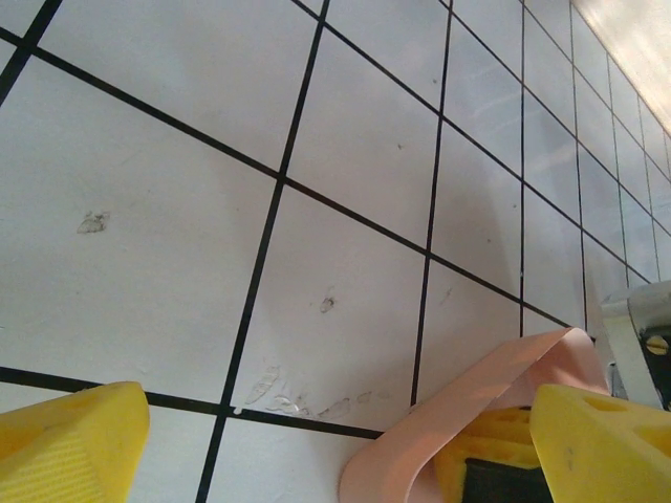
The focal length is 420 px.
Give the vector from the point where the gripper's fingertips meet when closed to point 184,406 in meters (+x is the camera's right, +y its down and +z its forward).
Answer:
(-0.054, 0.019, 0.051)

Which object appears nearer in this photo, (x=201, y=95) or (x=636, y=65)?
(x=201, y=95)

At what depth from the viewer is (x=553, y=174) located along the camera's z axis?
0.363m

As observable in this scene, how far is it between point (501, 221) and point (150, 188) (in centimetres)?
23.6

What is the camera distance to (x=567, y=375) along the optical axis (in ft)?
0.848

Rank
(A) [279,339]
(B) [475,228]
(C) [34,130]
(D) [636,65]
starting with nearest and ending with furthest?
(C) [34,130]
(A) [279,339]
(B) [475,228]
(D) [636,65]

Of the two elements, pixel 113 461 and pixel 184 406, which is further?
pixel 184 406

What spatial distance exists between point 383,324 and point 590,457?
0.446ft

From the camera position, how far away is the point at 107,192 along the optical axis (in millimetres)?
143

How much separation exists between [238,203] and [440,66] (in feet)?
0.641

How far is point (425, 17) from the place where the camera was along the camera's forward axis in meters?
0.288

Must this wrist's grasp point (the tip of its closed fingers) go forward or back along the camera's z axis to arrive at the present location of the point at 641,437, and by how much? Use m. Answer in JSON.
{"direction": "back", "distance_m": 0.026}

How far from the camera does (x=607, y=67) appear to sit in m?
0.522

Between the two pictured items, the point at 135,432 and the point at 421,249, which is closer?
the point at 135,432

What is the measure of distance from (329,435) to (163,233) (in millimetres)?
108

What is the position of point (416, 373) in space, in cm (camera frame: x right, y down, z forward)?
(4.3, 6.2, 21.6)

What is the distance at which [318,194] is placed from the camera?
19.9 centimetres

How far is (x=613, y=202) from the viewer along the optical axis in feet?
1.452

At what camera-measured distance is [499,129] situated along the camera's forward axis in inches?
12.62

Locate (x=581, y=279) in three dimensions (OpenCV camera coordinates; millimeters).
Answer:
(215, 22, 357)

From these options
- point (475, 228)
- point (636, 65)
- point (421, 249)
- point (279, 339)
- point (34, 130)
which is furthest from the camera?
point (636, 65)

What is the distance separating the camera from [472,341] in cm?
24.9

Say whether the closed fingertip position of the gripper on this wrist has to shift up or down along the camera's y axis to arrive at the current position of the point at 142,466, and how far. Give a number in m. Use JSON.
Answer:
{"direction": "down", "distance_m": 0.035}

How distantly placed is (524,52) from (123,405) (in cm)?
42.4

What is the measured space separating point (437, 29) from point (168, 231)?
0.813ft

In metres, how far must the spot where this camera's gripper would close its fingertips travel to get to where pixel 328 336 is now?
0.093

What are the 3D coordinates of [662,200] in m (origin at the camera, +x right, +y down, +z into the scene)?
(0.448, -0.073, 0.560)
